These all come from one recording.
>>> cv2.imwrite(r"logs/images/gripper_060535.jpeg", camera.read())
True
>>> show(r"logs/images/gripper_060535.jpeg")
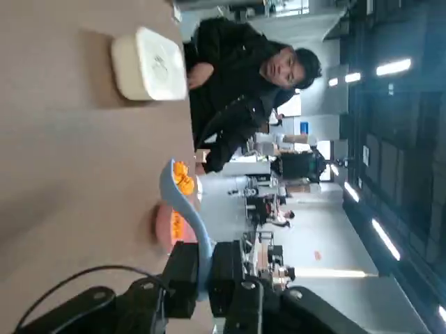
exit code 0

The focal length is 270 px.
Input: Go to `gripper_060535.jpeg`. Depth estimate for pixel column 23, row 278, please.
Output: approximately 0.29 m
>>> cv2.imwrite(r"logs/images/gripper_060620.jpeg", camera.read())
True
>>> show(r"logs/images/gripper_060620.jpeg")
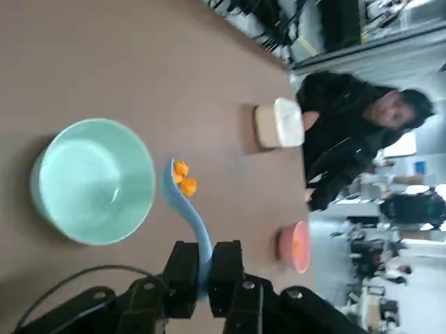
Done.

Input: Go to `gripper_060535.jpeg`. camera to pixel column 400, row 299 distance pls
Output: approximately 5.55 m
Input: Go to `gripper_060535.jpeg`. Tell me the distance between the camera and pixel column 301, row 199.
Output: approximately 8.48 m
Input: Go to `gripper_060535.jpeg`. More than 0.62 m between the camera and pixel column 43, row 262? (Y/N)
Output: N
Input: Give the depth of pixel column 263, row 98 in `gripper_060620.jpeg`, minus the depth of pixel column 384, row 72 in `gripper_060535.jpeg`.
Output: -4.02 m
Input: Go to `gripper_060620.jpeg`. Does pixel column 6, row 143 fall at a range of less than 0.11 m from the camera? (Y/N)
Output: N
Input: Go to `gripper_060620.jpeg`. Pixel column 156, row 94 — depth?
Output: approximately 0.40 m
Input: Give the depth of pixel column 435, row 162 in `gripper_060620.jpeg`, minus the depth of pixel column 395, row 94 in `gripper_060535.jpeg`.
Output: 1.75 m
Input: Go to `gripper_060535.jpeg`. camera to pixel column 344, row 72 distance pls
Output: approximately 7.38 m
